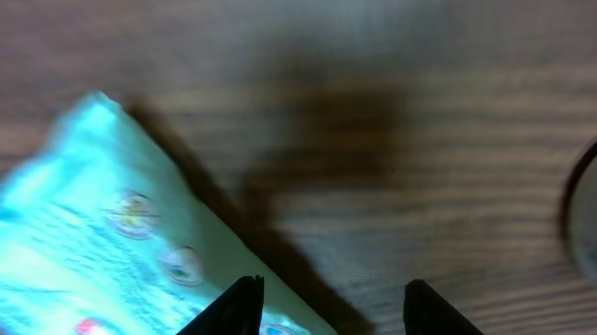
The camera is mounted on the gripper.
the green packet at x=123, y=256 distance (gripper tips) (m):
0.064
